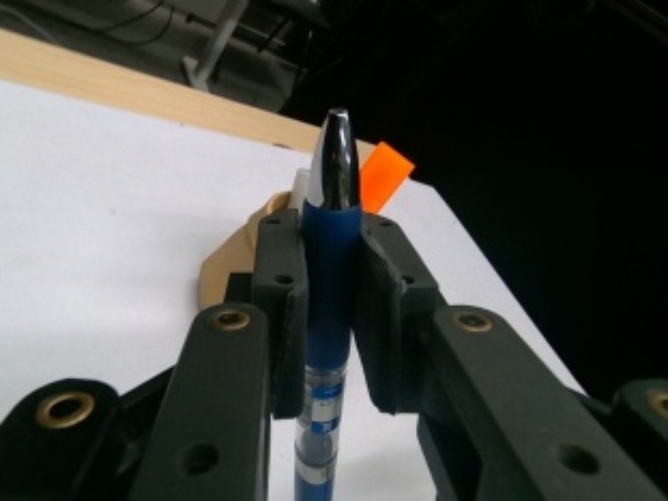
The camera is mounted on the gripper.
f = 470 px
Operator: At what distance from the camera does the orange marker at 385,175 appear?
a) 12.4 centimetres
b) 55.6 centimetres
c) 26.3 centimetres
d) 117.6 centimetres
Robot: c
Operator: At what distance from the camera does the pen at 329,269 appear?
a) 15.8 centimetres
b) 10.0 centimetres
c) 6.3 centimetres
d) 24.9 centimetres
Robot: b
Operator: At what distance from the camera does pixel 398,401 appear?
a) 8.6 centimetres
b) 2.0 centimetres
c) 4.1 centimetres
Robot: a
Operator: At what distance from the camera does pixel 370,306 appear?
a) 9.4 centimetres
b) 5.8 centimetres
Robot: a
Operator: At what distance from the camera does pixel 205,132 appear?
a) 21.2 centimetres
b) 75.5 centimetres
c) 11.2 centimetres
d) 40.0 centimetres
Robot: d
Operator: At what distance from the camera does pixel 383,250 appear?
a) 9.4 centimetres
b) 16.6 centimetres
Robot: a
